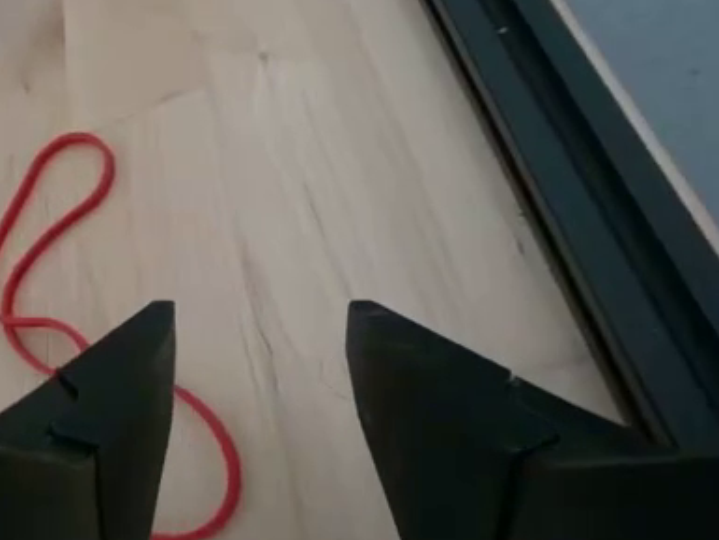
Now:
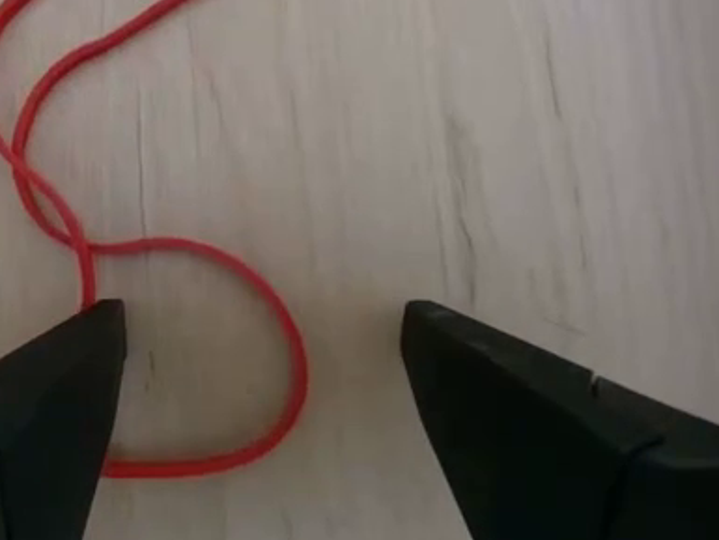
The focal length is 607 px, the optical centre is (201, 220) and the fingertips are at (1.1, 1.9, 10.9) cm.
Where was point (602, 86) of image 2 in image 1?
[352, 206]
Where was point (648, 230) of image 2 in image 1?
[412, 300]
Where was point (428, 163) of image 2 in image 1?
[232, 293]
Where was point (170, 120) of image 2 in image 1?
[66, 300]
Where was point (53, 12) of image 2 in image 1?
[6, 249]
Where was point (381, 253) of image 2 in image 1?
[205, 365]
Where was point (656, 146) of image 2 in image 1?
[403, 237]
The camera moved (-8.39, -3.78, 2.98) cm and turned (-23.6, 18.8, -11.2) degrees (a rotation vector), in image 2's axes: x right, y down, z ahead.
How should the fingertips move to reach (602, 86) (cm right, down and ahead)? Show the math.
Same point in image 1: (352, 206)
Lens distortion: small
Corrected for the turn = (352, 206) rotated by (23.6, -18.8, 11.2) degrees = (178, -45)
Parallax in x = 178 - 602 = -424 px
Pixels from centre = 178 - 201 = -23 px
Depth = (focal length * move right - pixels from centre * move ahead) / parallax = (607 * (-8.39) - (-23) * 2.98) / (-424) = (-5092.73 - (-68.54)) / (-424) = -5024.19 / (-424) = 11.8 cm
Right of the camera = (x - centre x) * depth / focal length = (602 - 201) * 11.8 / 607 = 7.8 cm
Down from the camera = (y - centre y) * depth / focal length = (86 - 220) * 11.8 / 607 = -2.6 cm
From the fingertips = (right, down, depth) - fingertips = (7.8, -2.6, 11.8) - (1.1, 1.9, 10.9) = (6.7, -4.5, 0.9) cm
Is that point where the fingertips would close? no
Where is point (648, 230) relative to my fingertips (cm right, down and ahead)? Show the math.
Same point in image 1: (412, 300)
Lens distortion: small
Corrected for the turn = (412, 300) rotated by (23.6, -18.8, 11.2) degrees = (211, 66)
Parallax in x = 211 - 648 = -437 px
Pixels from centre = 211 - 201 = 10 px
Depth = (focal length * move right - pixels from centre * move ahead) / parallax = (607 * (-8.39) - 10 * 2.98) / (-437) = (-5092.73 - 29.8) / (-437) = -5122.53 / (-437) = 11.7 cm
Right of the camera = (x - centre x) * depth / focal length = (648 - 201) * 11.7 / 607 = 8.6 cm
Down from the camera = (y - centre y) * depth / focal length = (230 - 220) * 11.7 / 607 = 0.2 cm
From the fingertips = (right, down, depth) - fingertips = (8.6, 0.2, 11.7) - (1.1, 1.9, 10.9) = (7.5, -1.7, 0.8) cm
Is that point where the fingertips would close? no
